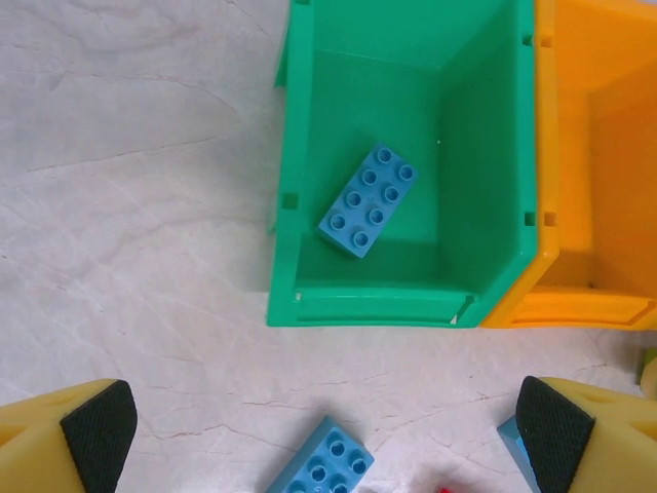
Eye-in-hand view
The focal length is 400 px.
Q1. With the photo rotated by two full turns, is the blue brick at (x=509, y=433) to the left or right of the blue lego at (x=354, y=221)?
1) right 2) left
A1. 1

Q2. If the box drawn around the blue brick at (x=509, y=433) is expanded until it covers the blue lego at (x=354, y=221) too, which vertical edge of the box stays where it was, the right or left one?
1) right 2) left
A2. 1

